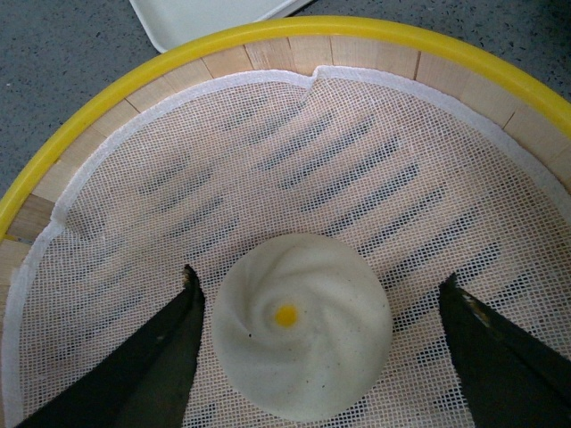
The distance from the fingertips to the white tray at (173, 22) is 20.8 cm.
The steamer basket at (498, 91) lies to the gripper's right.
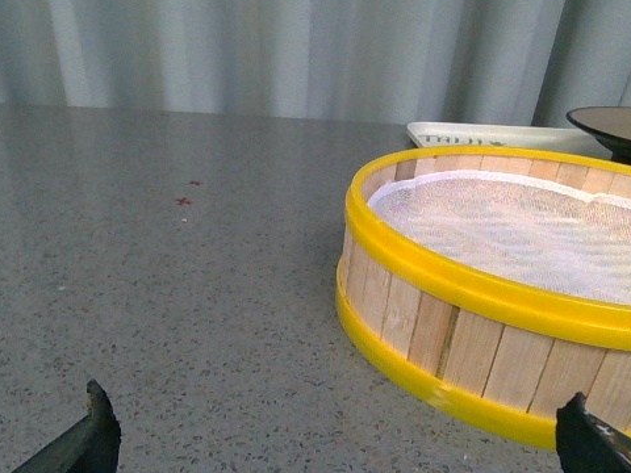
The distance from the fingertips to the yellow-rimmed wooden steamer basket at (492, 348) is 12.2 cm.
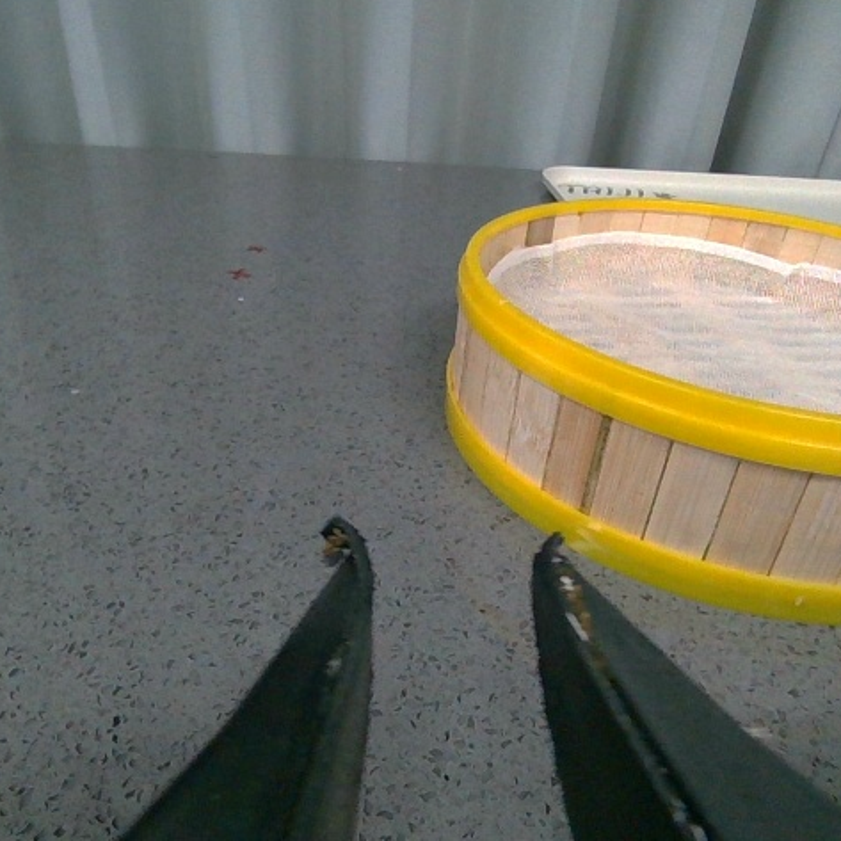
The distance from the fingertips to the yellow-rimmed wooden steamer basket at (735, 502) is 12.8 cm.
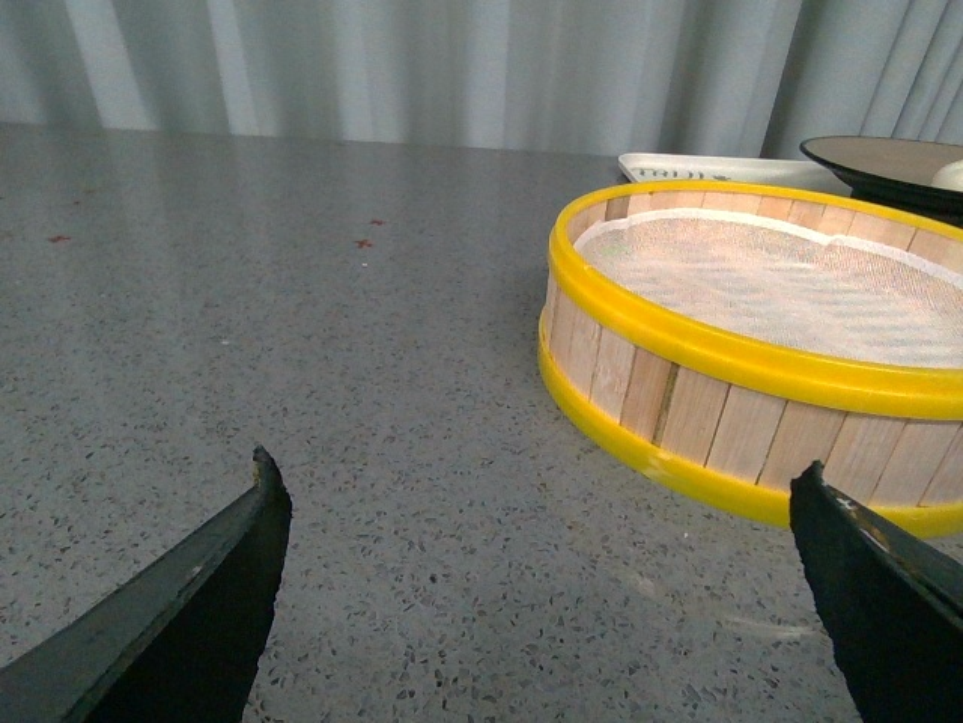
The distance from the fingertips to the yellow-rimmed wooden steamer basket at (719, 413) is 12.3 cm.
